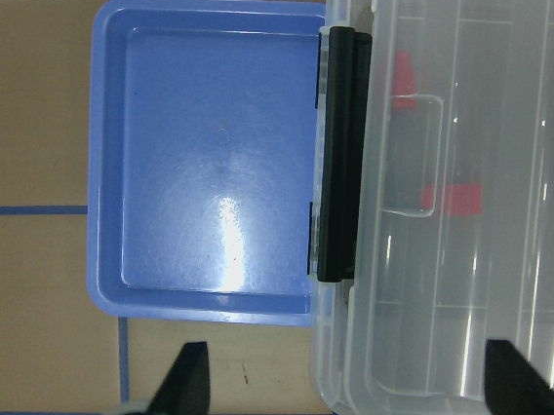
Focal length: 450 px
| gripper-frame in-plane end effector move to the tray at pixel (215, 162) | Left by 12 cm, up by 5 cm. |
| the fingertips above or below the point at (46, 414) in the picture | Above. |
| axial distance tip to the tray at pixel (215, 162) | 33 cm. |
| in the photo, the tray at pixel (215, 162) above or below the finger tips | Above. |
